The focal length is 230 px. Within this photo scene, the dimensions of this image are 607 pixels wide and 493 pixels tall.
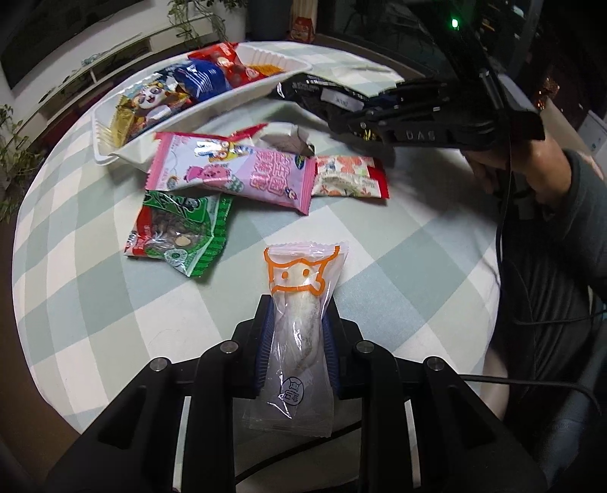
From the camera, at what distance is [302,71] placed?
0.746 feet

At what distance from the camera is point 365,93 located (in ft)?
0.861

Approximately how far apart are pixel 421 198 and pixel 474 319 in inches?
4.44

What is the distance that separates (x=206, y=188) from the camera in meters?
0.148

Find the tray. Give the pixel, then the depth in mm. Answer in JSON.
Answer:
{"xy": [213, 110], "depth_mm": 197}

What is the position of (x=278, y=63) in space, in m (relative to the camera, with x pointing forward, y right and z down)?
(0.264, -0.024, -0.258)

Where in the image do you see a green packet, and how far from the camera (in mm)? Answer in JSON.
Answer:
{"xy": [178, 231], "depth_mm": 153}

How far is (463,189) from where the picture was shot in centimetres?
19.3

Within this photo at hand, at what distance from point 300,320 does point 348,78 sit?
1.128 feet

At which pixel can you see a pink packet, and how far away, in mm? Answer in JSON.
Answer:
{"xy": [231, 171], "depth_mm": 148}

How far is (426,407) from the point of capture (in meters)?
0.053

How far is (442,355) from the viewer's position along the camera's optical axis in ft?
0.402

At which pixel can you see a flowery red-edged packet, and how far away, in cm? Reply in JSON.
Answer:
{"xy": [349, 178], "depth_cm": 16.8}

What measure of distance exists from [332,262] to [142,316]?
0.129m

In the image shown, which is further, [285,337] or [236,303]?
[236,303]

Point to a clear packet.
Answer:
(304, 273)

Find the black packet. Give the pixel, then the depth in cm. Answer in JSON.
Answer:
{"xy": [315, 91], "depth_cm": 18.0}

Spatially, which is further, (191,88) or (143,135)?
(191,88)

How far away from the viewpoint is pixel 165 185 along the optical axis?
14.3 centimetres

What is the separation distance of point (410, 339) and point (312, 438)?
0.285 ft

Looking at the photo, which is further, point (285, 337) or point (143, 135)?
point (143, 135)

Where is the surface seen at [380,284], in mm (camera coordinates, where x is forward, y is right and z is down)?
(146, 56, 27)

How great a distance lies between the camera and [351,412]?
108mm
